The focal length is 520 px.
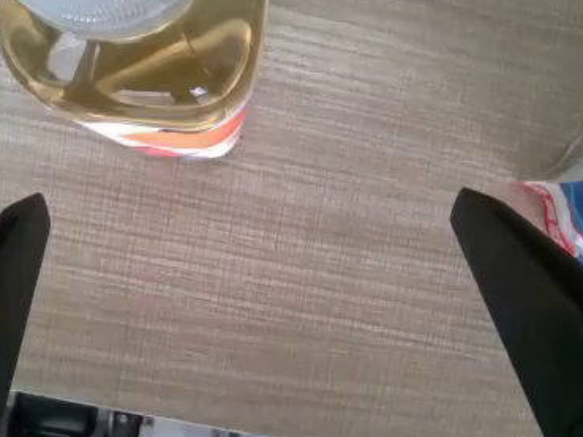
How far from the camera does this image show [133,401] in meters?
0.235

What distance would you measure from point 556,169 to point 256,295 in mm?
151

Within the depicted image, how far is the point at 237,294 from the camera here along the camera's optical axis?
24.2 cm

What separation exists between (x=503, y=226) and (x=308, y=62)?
0.521ft

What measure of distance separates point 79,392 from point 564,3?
28.9 centimetres

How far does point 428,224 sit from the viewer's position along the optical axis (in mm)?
254

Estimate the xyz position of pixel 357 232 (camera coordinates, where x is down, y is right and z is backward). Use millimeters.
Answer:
(7, 30, -249)

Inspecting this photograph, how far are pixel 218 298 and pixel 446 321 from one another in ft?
0.353

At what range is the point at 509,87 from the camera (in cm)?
25.8

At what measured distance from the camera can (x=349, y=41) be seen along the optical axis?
248mm

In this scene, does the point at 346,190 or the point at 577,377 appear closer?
the point at 577,377

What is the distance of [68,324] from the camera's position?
9.06 inches

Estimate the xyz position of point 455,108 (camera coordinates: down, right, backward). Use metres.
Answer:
(-0.051, 0.074, -0.255)

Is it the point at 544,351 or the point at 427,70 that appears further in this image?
the point at 427,70

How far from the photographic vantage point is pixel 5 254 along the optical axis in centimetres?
9.2

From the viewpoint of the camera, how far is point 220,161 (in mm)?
240

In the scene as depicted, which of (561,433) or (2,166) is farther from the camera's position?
(2,166)

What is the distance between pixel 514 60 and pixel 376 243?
0.105 metres

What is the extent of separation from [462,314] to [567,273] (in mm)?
169

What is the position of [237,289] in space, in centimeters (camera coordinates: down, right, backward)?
(3.4, -2.6, -24.2)

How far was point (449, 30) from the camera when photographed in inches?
10.00
